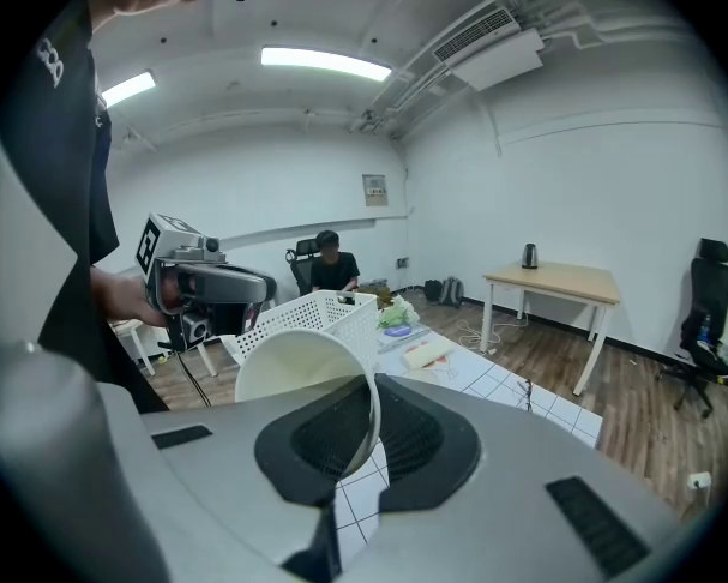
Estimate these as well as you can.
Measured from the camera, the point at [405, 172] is 300 centimetres away.
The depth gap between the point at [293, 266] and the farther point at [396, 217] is 99 centimetres.
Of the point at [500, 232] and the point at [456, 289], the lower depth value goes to the point at [500, 232].
